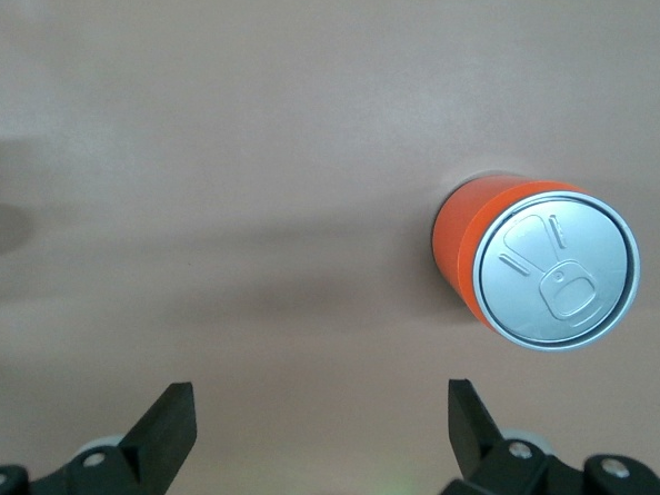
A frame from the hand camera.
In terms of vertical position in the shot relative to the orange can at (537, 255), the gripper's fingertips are further down.
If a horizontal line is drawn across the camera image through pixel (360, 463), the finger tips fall above it.
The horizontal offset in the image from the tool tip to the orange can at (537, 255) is 19.9 centimeters to the right.
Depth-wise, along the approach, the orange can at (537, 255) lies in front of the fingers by 26.3 centimeters.
